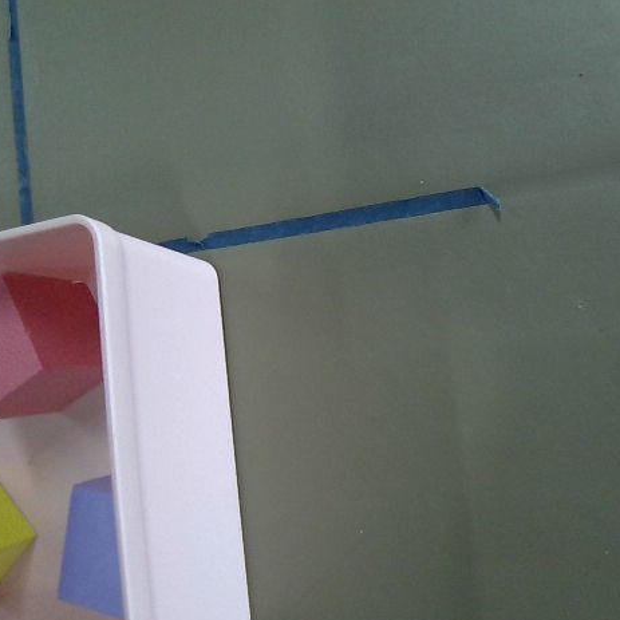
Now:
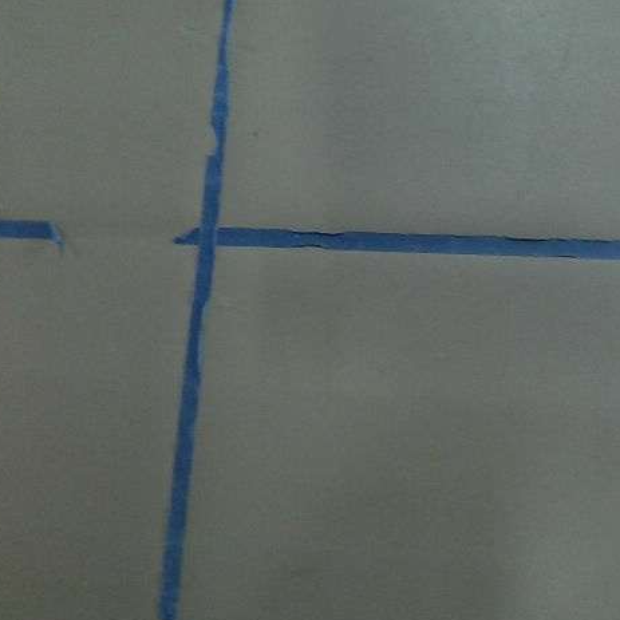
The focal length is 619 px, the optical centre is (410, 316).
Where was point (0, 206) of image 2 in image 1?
[420, 183]
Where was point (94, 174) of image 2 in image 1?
[516, 127]
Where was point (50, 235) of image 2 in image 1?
[481, 199]
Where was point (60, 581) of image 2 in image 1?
[577, 555]
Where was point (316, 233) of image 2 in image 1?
out of view
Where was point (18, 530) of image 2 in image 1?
[517, 508]
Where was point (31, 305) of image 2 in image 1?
[478, 277]
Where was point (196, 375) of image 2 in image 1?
out of view
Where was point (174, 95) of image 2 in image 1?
[589, 21]
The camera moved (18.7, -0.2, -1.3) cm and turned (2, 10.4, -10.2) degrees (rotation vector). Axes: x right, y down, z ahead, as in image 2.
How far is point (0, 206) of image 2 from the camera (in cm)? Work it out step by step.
In image 1: (420, 183)
Lens distortion: small
Corrected for the turn = (420, 183) rotated by (-2, -10.4, 10.2) degrees = (329, 198)
Parallax in x = 329 - 0 = 329 px
Pixels from centre = 329 - 410 = -81 px
Depth = (focal length * move right - pixels from centre * move ahead) / parallax = (619 * 18.7 - (-81) * (-1.3)) / 329 = (11575.3 - 105.3) / 329 = 11470 / 329 = 34.9 cm
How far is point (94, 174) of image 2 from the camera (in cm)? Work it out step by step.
In image 1: (516, 127)
Lens distortion: small
Corrected for the turn = (516, 127) rotated by (-2, -10.4, 10.2) degrees = (432, 165)
Parallax in x = 432 - 94 = 338 px
Pixels from centre = 432 - 410 = 22 px
Depth = (focal length * move right - pixels from centre * move ahead) / parallax = (619 * 18.7 - 22 * (-1.3)) / 338 = (11575.3 - (-28.6)) / 338 = 11603.9 / 338 = 34.3 cm
